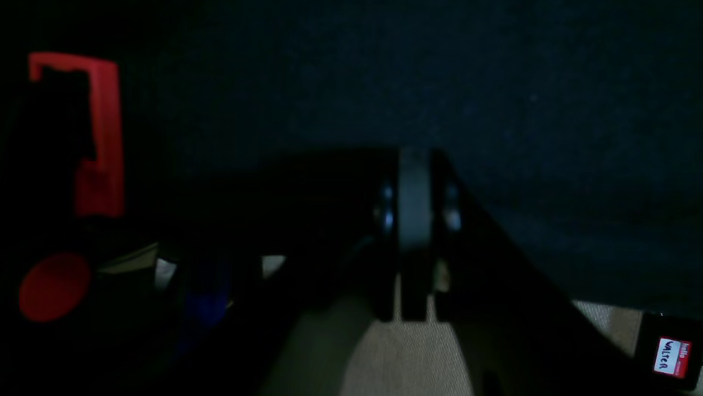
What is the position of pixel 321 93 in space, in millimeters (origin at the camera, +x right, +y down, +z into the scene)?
(-8, -30, 118)

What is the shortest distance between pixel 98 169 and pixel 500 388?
138 mm

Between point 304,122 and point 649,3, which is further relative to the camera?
point 304,122

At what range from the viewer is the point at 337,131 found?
11.9 cm

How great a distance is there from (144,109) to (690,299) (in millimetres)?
173

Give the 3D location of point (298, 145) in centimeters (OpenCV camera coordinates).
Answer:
(-1.5, -1.6, 12.5)

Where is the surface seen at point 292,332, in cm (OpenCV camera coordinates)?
(-0.8, 2.0, 6.3)

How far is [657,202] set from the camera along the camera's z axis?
0.09 m

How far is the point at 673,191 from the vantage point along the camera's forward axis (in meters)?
0.09

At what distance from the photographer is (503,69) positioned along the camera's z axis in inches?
3.82

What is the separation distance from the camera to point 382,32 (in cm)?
10.7

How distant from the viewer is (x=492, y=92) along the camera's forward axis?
0.326ft

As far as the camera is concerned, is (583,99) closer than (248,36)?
Yes

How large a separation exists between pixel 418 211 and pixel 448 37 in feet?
0.15

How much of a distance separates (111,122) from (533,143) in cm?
13.1

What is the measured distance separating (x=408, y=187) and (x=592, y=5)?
60mm

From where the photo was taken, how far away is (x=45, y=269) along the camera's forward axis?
0.435 ft

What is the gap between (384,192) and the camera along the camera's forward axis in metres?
0.09

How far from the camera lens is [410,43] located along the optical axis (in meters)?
0.10

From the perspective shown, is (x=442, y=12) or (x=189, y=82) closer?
(x=442, y=12)
